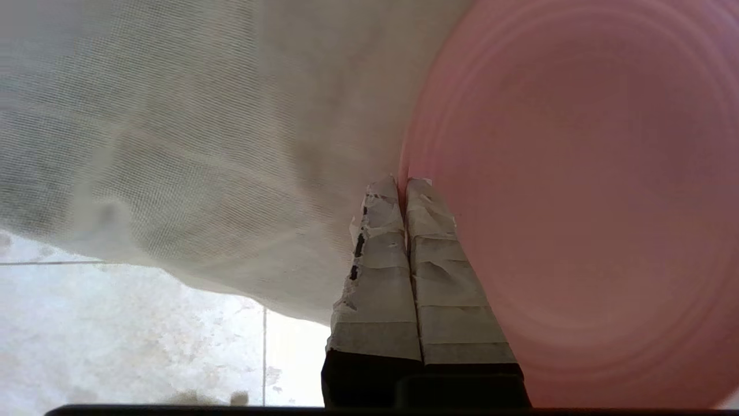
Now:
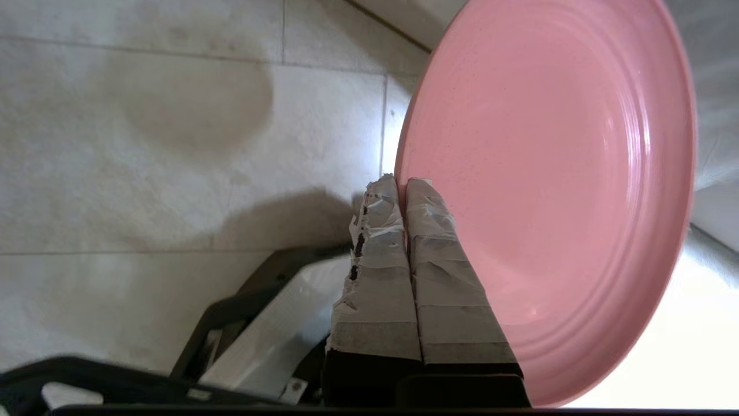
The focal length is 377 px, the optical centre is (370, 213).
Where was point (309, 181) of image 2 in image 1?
[175, 387]
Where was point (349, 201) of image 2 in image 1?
[227, 403]
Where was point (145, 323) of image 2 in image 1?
out of view
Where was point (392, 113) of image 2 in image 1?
hidden
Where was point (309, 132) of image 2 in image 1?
[172, 333]
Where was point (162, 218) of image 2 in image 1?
out of view
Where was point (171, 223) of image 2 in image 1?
out of view
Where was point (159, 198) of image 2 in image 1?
out of view
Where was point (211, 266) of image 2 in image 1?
out of view
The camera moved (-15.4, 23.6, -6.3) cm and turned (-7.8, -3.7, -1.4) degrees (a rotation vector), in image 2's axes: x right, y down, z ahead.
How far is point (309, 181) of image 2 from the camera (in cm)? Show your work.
Match in image 1: (175, 387)
Lens distortion: small
With the camera's turn undone = (175, 387) rotated by (7.8, 3.7, 1.4) degrees = (210, 320)
Shift in y = 320 - 181 = 139 px
Pixels from centre = 320 - 213 = 107 px
Depth = (focal length * move down - pixels from centre * move ahead) / shift = (377 * 23.6 - 107 * (-6.3)) / 139 = (8897.2 - (-674.1)) / 139 = 9571.3 / 139 = 68.9 cm
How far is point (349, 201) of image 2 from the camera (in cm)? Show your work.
Match in image 1: (227, 403)
Lens distortion: small
With the camera's turn undone = (227, 403) rotated by (7.8, 3.7, 1.4) degrees = (258, 336)
Shift in y = 336 - 201 = 135 px
Pixels from centre = 336 - 213 = 123 px
Depth = (focal length * move down - pixels from centre * move ahead) / shift = (377 * 23.6 - 123 * (-6.3)) / 135 = (8897.2 - (-774.9)) / 135 = 9672.1 / 135 = 71.6 cm
